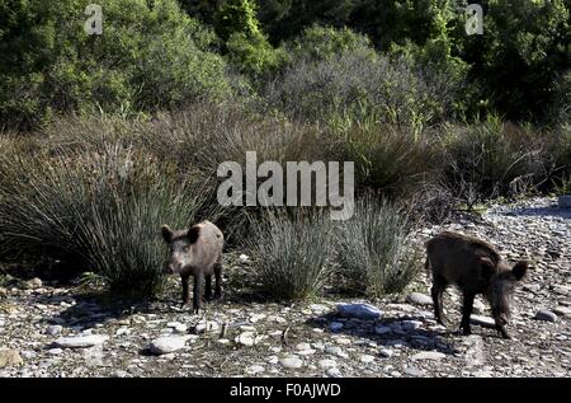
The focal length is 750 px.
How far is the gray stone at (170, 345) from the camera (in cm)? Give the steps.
Edge pixels: (148, 347), (187, 341)
Physical size ~ 27.3 cm
Apparent size = sqrt((187 - 148)**2 + (347 - 341)**2) = 39 px
Depth = focal length * physical size / apparent size = 750 * 27.3 / 39 = 525.0 cm
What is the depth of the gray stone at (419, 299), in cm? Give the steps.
Edge pixels: (406, 296), (431, 300)
Physical size ~ 22.9 cm
Apparent size = sqrt((431 - 406)**2 + (300 - 296)**2) = 25 px
Depth = focal length * physical size / apparent size = 750 * 22.9 / 25 = 687.0 cm
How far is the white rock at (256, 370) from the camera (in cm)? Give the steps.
Edge pixels: (245, 369), (264, 370)
Physical size ~ 12.7 cm
Apparent size = sqrt((264 - 245)**2 + (370 - 369)**2) = 19 px
Depth = focal length * physical size / apparent size = 750 * 12.7 / 19 = 501.3 cm
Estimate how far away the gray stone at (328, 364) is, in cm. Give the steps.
Edge pixels: (318, 364), (336, 362)
Physical size ~ 12.4 cm
Apparent size = sqrt((336 - 318)**2 + (364 - 362)**2) = 18 px
Depth = focal length * physical size / apparent size = 750 * 12.4 / 18 = 516.7 cm
